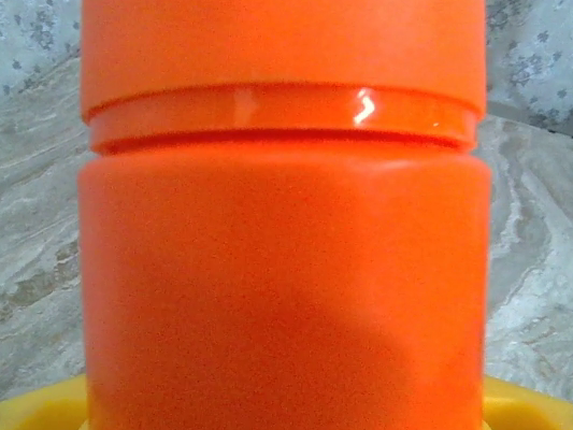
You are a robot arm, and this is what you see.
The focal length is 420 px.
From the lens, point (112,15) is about 0.05 metres away.
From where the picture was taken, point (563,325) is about 0.37 metres away.
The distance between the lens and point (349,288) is 0.05 metres.
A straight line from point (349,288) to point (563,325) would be 0.41 metres long.
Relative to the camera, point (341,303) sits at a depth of 0.05 metres.
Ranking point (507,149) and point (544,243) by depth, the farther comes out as point (507,149).
